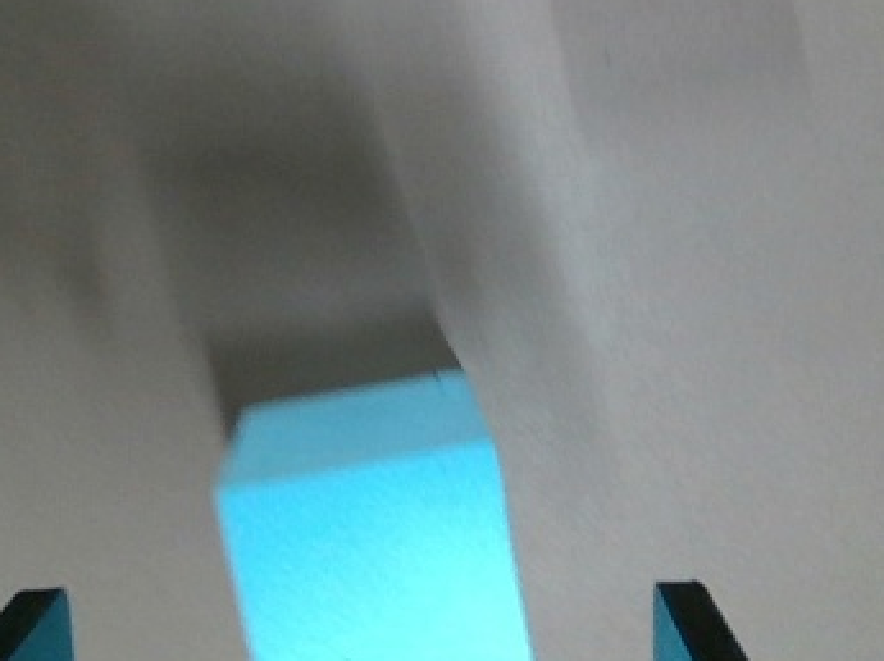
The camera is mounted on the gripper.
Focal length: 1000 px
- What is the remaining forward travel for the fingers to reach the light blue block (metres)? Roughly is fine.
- It's 0.03 meters.
